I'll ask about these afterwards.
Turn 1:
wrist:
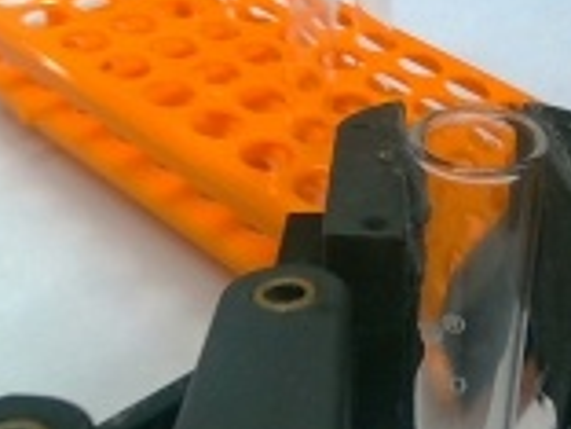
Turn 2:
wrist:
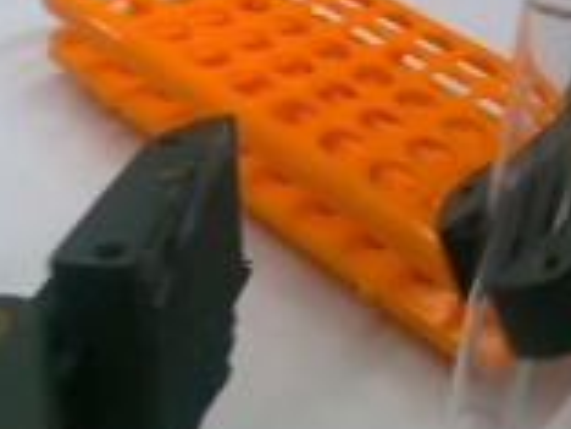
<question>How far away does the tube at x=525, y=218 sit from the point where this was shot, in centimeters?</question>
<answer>13.7 centimetres</answer>
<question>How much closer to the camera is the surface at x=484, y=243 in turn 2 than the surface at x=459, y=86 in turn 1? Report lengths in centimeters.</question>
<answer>16.2 centimetres</answer>
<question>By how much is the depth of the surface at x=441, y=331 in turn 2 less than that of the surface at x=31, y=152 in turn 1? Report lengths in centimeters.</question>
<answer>7.1 centimetres</answer>
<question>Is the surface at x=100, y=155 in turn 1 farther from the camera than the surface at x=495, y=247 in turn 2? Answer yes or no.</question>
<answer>yes</answer>
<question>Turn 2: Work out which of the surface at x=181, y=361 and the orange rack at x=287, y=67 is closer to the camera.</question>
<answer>the surface at x=181, y=361</answer>
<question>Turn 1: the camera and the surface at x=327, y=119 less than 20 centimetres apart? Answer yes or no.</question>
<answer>no</answer>
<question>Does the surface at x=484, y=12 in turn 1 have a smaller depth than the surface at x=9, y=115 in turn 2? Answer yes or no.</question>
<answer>no</answer>
